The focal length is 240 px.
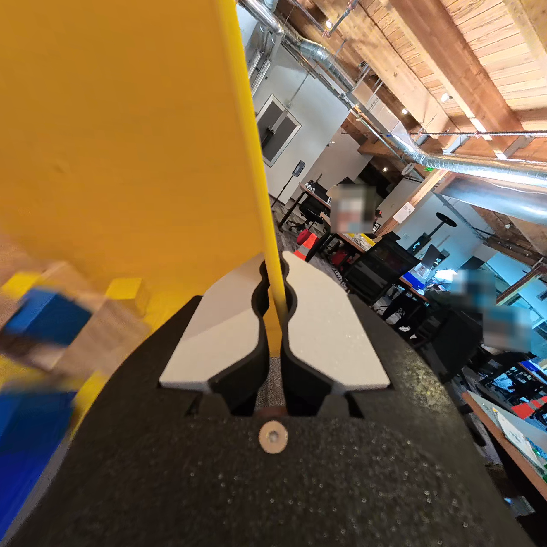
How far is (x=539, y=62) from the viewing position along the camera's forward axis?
7.435ft

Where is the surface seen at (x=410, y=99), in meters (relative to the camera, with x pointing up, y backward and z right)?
(3.210, -4.329, 2.539)

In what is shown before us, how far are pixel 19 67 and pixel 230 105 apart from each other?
113 millimetres

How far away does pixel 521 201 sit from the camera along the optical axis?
3543mm

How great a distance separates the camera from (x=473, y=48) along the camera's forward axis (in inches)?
119.71

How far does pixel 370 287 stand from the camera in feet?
8.489

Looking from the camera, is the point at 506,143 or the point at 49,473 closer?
the point at 49,473

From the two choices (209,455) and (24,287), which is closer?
(209,455)

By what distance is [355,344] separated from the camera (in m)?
0.074

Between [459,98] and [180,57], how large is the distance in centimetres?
486.4

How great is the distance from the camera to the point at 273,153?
1496 millimetres

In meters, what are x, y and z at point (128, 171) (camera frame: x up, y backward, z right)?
(0.068, -0.158, -0.096)

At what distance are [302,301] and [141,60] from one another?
152 mm

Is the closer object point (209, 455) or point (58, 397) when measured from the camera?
point (209, 455)

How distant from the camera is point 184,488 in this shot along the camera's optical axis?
42mm

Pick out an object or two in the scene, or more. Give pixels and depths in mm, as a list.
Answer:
- timber plank ceiling [469,48]: 3045 mm

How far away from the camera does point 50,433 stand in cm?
14.5

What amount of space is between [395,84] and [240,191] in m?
5.680
